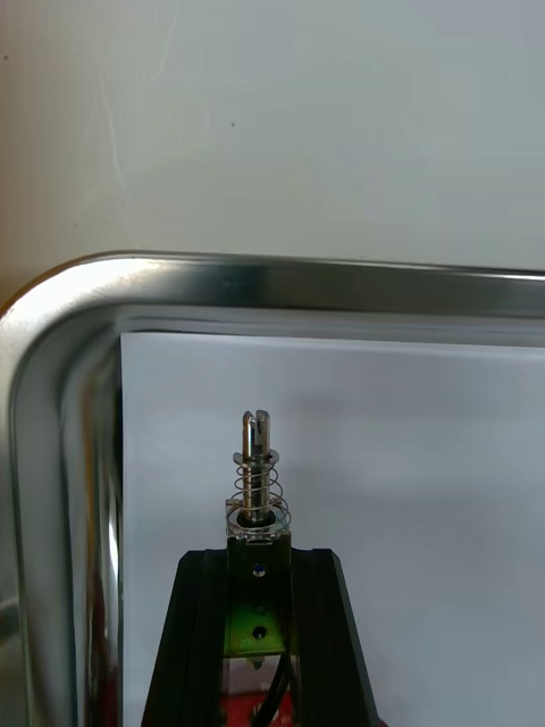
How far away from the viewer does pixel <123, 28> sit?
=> 11.8 cm
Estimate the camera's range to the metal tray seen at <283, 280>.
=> 10.2 cm
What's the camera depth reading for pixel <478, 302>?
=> 10.8 cm
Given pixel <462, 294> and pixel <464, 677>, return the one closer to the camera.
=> pixel <462, 294>
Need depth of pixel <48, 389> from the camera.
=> 11.0 cm
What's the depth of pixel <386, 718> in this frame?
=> 15.8 cm
